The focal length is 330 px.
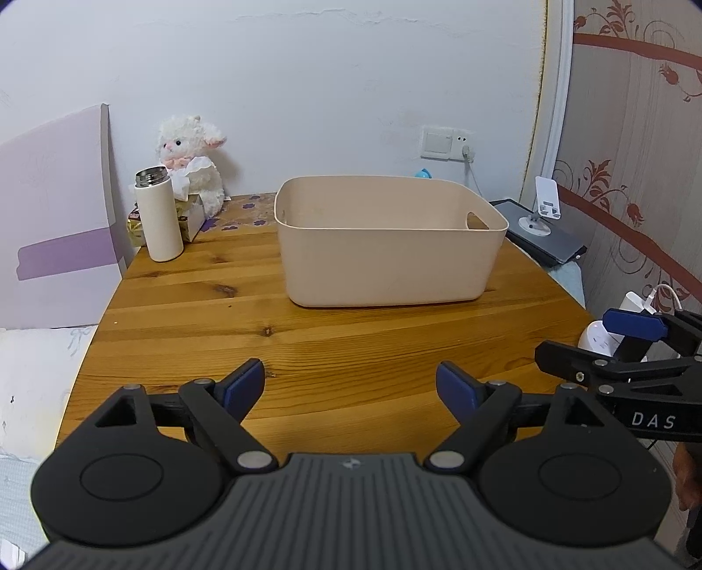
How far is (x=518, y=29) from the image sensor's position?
64.2 centimetres

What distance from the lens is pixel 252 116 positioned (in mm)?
664

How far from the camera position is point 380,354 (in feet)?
1.19

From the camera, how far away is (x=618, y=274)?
69.6 cm

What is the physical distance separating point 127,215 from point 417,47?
85.3 cm

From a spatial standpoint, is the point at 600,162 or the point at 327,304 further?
the point at 600,162

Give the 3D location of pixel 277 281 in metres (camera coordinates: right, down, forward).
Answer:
(-0.109, -0.007, 0.468)

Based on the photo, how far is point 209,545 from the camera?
1.39 inches

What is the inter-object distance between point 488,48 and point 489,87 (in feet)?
0.39

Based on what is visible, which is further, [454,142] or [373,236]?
[454,142]

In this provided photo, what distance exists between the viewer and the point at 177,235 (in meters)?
0.50

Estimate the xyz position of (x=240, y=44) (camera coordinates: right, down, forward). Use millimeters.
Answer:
(-250, -539, 553)

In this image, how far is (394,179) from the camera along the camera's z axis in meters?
0.52

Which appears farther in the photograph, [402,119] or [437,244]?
[402,119]

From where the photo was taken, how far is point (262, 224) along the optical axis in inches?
24.57

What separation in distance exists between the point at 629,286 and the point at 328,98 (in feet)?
3.04

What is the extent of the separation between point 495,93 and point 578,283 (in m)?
0.58
